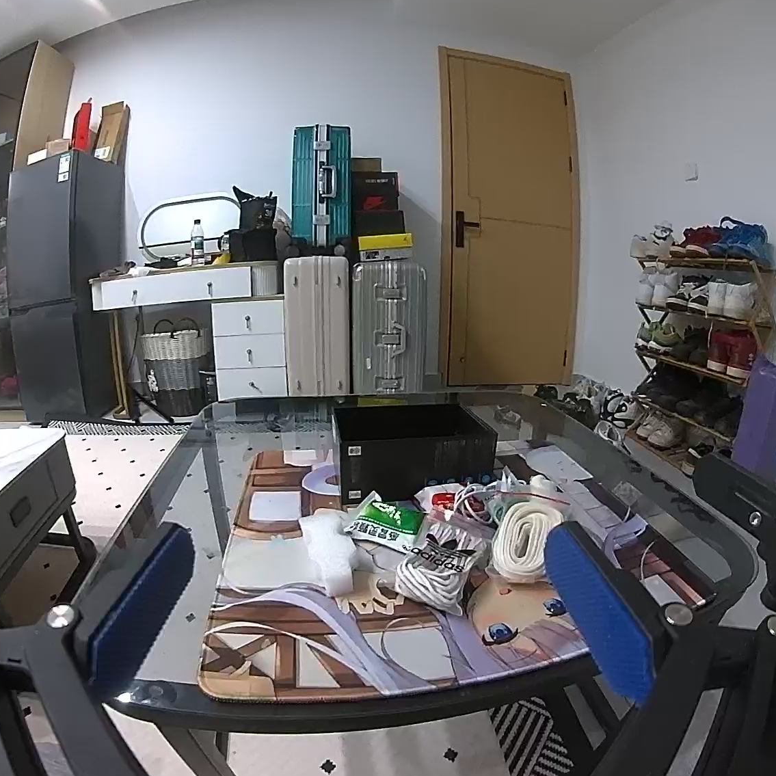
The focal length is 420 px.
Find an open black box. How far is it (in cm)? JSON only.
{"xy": [414, 444], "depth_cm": 42.7}
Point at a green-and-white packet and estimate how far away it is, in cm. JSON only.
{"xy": [385, 519], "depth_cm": 39.1}
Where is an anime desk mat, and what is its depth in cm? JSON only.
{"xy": [305, 653], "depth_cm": 24.6}
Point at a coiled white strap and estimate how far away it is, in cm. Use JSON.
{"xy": [522, 534], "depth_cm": 33.1}
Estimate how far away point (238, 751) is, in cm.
47.1
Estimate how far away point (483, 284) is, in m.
2.37
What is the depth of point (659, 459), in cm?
147.3
